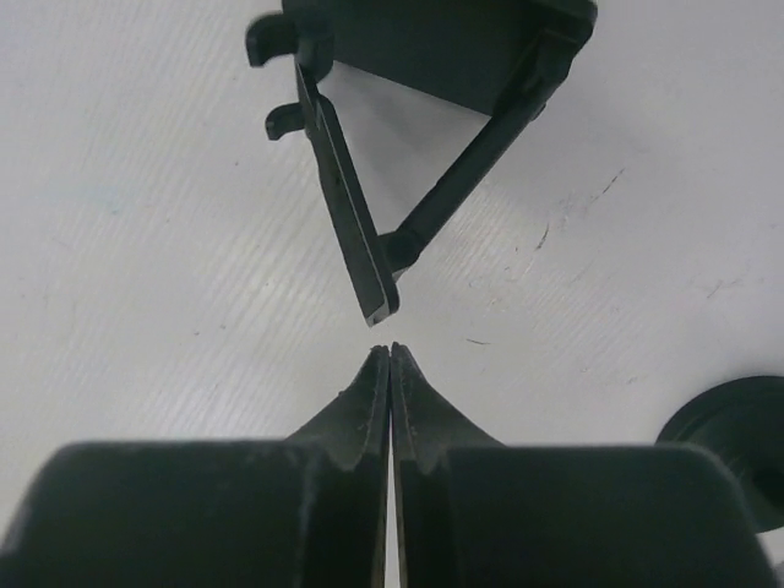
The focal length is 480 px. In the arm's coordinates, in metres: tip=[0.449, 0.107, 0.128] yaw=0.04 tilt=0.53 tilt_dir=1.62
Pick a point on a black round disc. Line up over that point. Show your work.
Black round disc: at (733, 419)
Where the gripper would land: (392, 260)
Error right in the picture ≈ 0.195 m
Error up in the picture ≈ -0.091 m
Picture right, in the arm's axes = (cos(yaw), sin(yaw)) = (cos(0.04), sin(0.04)) = (0.999, 0.040)
Picture up, in the arm's axes = (-sin(yaw), cos(yaw)) = (-0.040, 0.999)
Move = error right × picture right + error up × picture up = 0.195 × (0.999, 0.040) + (-0.091) × (-0.040, 0.999) = (0.198, -0.083) m
Target = tip + move = (0.449, 0.107) + (0.198, -0.083) = (0.647, 0.024) m
Distance to move = √(0.198² + (-0.083)²) = 0.215 m
Already lined up (within 0.02 m)? 0.215 ≥ 0.02, so no
